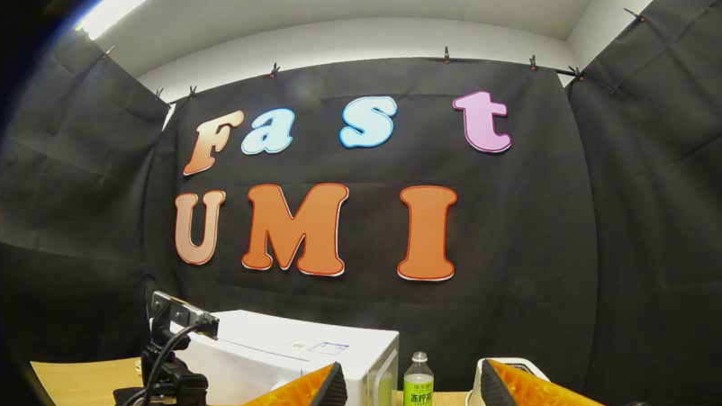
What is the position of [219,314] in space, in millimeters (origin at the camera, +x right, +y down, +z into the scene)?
(-334, 268, 548)

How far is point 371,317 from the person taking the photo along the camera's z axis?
2.400 feet

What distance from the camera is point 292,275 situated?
80.9 cm

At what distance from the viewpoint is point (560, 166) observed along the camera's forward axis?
732 millimetres

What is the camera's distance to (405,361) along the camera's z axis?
673 mm

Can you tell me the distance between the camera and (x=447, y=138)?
0.846m

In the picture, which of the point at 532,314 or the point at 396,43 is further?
the point at 396,43

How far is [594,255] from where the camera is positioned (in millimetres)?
617

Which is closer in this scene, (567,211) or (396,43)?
(567,211)

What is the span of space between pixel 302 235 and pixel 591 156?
0.980 m

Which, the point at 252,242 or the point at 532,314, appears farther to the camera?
the point at 252,242

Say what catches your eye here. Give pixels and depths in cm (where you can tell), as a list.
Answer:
- green-labelled bottle [418,391]: 44.0 cm
- black cloth wall [686,249]

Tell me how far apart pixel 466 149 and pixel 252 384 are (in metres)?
0.845

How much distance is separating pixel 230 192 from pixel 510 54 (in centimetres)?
173.7

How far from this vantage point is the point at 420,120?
0.884 metres

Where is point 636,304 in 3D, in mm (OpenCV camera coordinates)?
(710, 279, 435)

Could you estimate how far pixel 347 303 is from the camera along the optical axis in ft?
2.478

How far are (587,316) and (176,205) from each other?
4.774ft
